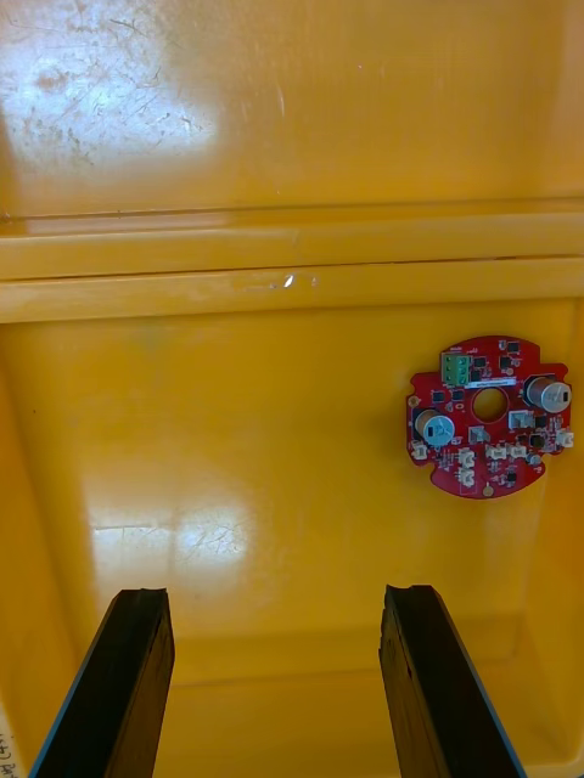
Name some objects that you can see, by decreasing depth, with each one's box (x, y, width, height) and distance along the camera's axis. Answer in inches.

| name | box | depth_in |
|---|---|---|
| red circuit board | [406, 336, 167, 164] | 10.3 |
| yellow plastic bin | [0, 0, 584, 778] | 6.7 |

